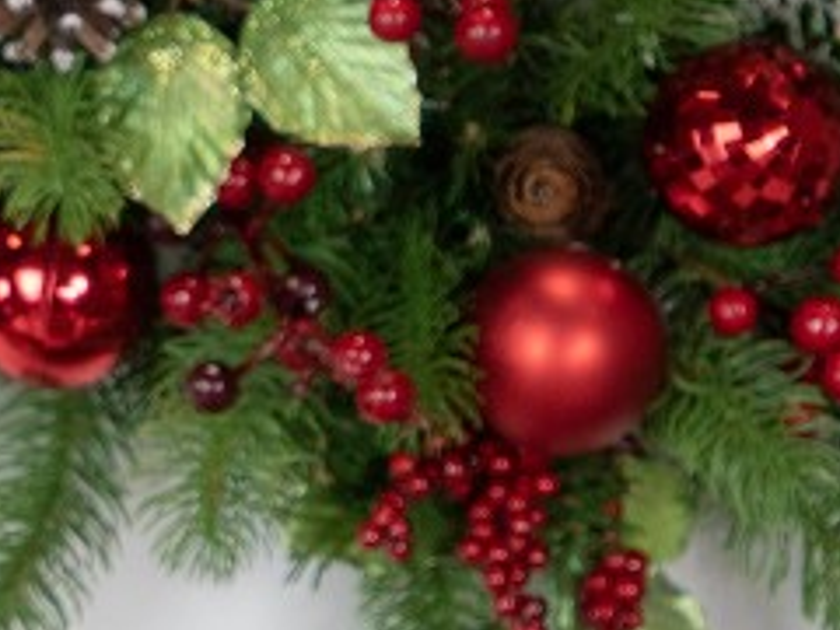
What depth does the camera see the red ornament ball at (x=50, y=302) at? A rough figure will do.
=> 139 cm
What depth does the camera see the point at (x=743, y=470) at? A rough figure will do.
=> 138 cm
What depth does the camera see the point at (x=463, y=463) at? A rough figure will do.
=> 141 cm
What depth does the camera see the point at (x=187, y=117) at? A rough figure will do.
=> 136 cm
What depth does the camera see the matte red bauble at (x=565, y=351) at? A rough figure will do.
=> 138 cm
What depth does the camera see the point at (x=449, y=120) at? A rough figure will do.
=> 141 cm
